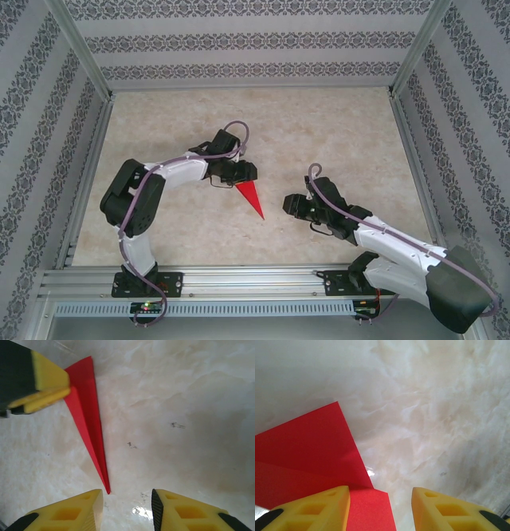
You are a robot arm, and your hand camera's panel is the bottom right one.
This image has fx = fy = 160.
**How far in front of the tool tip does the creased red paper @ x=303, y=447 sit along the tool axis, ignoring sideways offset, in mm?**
around 16 millimetres

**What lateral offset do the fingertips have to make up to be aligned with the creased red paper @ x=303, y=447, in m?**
0.049 metres left

